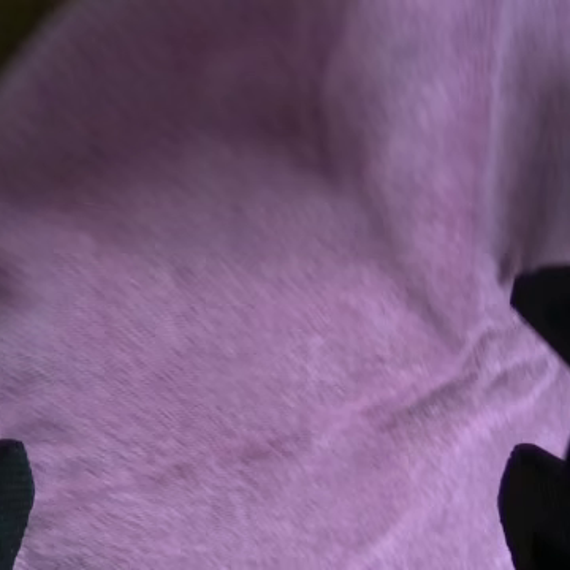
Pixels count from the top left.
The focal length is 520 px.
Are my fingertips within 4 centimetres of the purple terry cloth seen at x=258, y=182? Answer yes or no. No
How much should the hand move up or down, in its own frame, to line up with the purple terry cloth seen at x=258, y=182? 3.2 centimetres up
